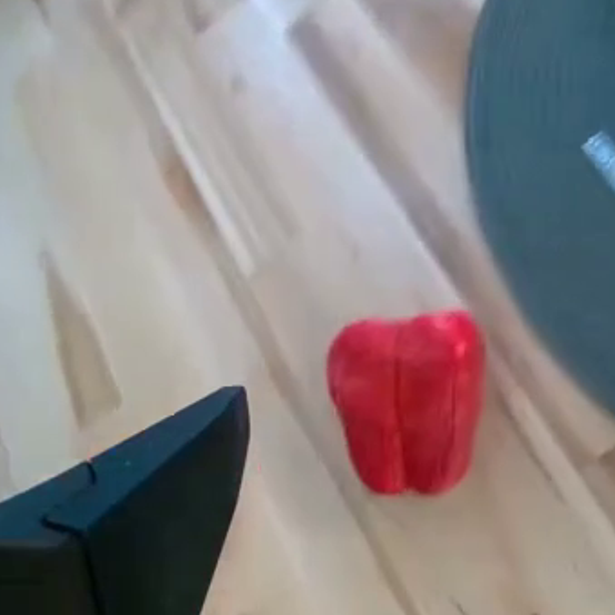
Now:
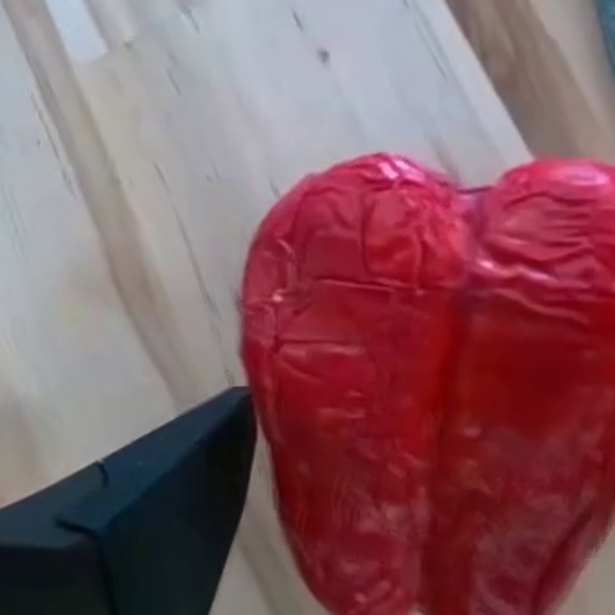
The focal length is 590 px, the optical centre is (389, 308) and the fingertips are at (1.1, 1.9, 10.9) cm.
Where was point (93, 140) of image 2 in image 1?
[255, 310]
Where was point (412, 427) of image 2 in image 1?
[388, 412]
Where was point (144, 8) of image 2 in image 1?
[274, 243]
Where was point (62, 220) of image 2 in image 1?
[244, 348]
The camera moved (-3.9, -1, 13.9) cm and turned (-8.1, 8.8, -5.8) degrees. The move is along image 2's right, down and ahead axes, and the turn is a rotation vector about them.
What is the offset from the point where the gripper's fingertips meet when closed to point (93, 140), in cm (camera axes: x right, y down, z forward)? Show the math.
Match in image 1: (255, 310)
Lens distortion: small
Corrected for the turn = (255, 310) rotated by (8.1, -8.8, 5.8) degrees = (158, 205)
Shift in x = 158 - 93 = 65 px
Pixels from centre = 158 - 389 = -231 px
Depth = (focal length * move right - pixels from centre * move ahead) / shift = (590 * (-3.9) - (-231) * 13.9) / 65 = (-2301 - (-3210.9)) / 65 = 909.9 / 65 = 14.0 cm
Right of the camera = (x - centre x) * depth / focal length = (93 - 389) * 14.0 / 590 = -7.0 cm
Down from the camera = (y - centre y) * depth / focal length = (140 - 308) * 14.0 / 590 = -4.0 cm
From the fingertips = (right, down, depth) - fingertips = (-7.0, -4.0, 14.0) - (1.1, 1.9, 10.9) = (-8.1, -5.9, 3.1) cm
Would closing now pinch that exact spot? no
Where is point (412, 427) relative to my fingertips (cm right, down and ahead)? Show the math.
Match in image 1: (388, 412)
Lens distortion: small
Corrected for the turn = (388, 412) rotated by (8.1, -8.8, 5.8) degrees = (291, 323)
Shift in x = 291 - 412 = -121 px
Pixels from centre = 291 - 389 = -98 px
Depth = (focal length * move right - pixels from centre * move ahead) / shift = (590 * (-3.9) - (-98) * 13.9) / (-121) = (-2301 - (-1362.2)) / (-121) = -938.8 / (-121) = 7.8 cm
Right of the camera = (x - centre x) * depth / focal length = (412 - 389) * 7.8 / 590 = 0.3 cm
Down from the camera = (y - centre y) * depth / focal length = (427 - 308) * 7.8 / 590 = 1.6 cm
From the fingertips = (right, down, depth) - fingertips = (0.3, 1.6, 7.8) - (1.1, 1.9, 10.9) = (-0.8, -0.3, -3.1) cm
Would closing now pinch that exact spot? maybe
